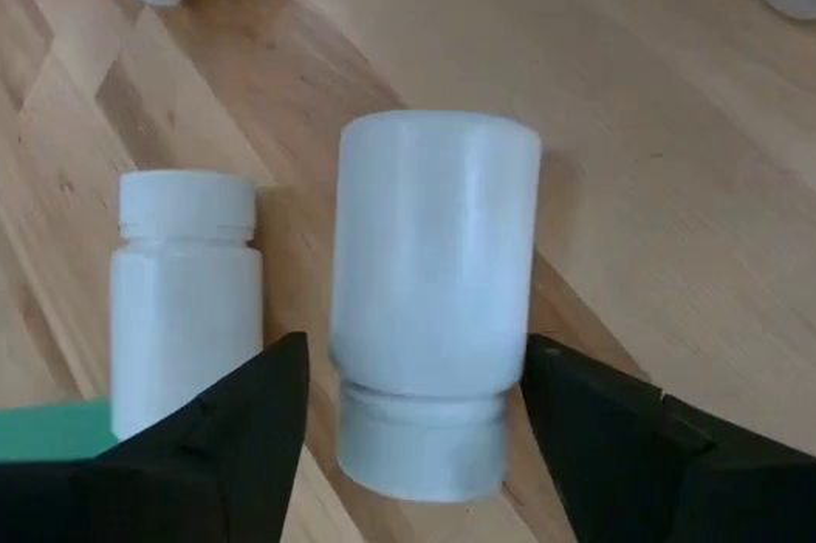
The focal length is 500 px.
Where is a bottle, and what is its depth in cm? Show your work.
Position in the image: (185, 266)
Edges: (112, 304), (260, 304)
Size in pixels = 260 - 112 = 148 px
Physical size ≈ 3.8 cm
Depth = focal length · physical size / size in pixels = 500 · 3.8 / 148 = 12.8 cm
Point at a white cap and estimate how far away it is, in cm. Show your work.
Position in the image: (181, 203)
Edges: (119, 202), (254, 205)
Size in pixels = √((254 - 119)² + (205 - 202)²) = 135 px
Physical size ≈ 3.5 cm
Depth = focal length · physical size / size in pixels = 500 · 3.5 / 135 = 13.0 cm
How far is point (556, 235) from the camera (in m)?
0.112
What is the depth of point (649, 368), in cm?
10.3
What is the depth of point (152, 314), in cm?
12.6
